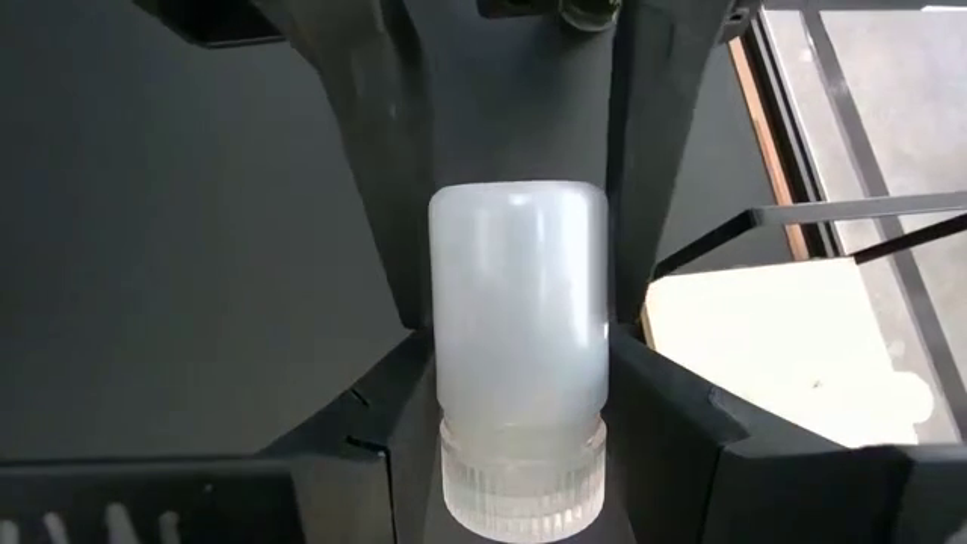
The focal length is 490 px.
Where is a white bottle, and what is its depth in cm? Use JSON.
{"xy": [519, 231], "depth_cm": 7.8}
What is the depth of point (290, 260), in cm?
38.9
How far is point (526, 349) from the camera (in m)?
0.079
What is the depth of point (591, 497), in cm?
8.8
